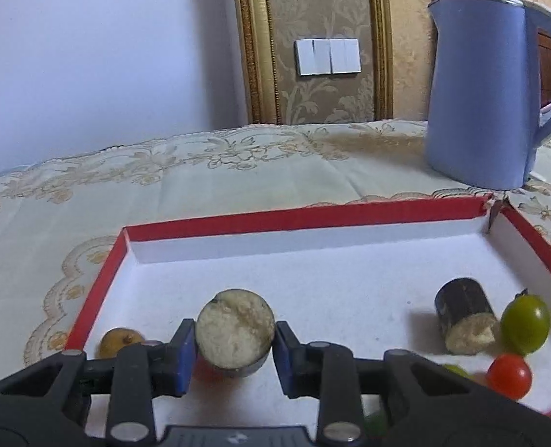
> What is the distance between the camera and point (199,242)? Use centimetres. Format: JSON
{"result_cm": 26.5}
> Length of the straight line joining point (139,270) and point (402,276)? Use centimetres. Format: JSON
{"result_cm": 19.4}
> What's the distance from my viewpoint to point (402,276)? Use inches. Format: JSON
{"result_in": 9.6}
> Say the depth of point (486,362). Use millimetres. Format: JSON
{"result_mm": 175}
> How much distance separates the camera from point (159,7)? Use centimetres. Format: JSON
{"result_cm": 69.9}
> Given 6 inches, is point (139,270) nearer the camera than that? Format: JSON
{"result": false}
